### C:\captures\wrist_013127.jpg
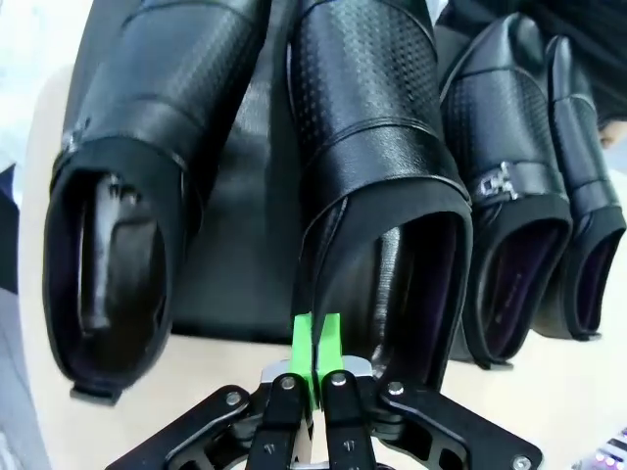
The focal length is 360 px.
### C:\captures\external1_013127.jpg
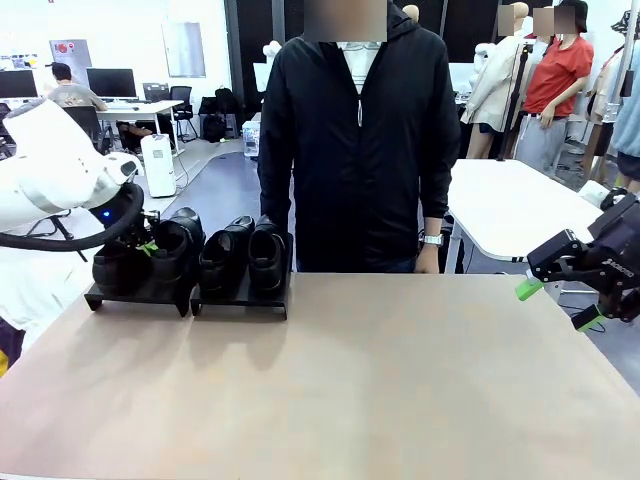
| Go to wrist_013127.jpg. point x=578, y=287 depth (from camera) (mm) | 225 |
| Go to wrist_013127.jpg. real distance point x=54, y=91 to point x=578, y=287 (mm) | 493 |
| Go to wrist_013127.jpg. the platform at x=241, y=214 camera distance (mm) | 230 |
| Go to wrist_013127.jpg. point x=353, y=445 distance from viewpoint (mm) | 83 |
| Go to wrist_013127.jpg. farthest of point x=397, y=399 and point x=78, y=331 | point x=78, y=331 |
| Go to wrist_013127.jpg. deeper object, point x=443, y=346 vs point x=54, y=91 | point x=54, y=91 |
